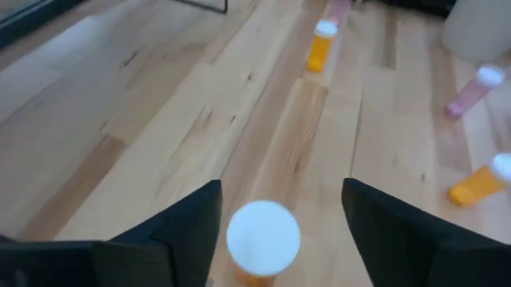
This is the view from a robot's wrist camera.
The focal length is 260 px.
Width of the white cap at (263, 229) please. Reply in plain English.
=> Roughly 4 cm.
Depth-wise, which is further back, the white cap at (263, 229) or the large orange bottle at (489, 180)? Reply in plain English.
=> That's the large orange bottle.
